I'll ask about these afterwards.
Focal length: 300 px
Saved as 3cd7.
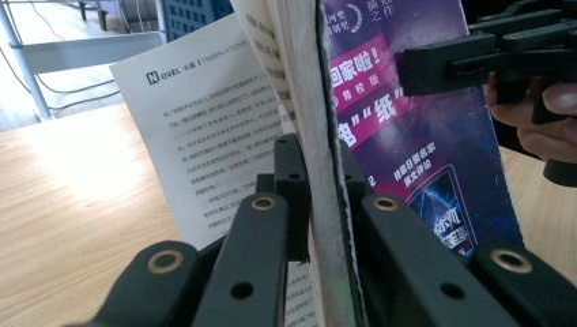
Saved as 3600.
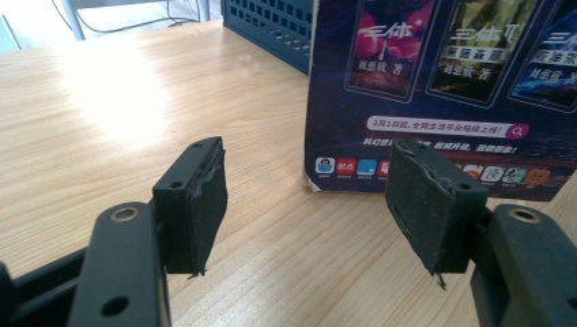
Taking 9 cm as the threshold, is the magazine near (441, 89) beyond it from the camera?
yes

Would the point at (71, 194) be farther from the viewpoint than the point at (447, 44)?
yes

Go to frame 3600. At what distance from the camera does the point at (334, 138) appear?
Roughly 19.9 cm.

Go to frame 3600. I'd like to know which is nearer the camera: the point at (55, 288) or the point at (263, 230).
The closer one is the point at (55, 288).

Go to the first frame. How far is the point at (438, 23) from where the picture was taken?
I'd estimate 14.8 cm.

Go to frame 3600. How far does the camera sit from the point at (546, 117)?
Estimated at 18.0 cm.

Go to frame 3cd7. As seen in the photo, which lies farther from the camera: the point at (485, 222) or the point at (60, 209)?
The farther one is the point at (60, 209).

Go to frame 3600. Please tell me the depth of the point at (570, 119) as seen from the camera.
Looks like 17.8 cm.

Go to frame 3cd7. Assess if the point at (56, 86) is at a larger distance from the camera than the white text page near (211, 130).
yes

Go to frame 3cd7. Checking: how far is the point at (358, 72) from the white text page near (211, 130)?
Approximately 8.1 cm.

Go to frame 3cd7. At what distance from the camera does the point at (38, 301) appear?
Around 20.4 cm.

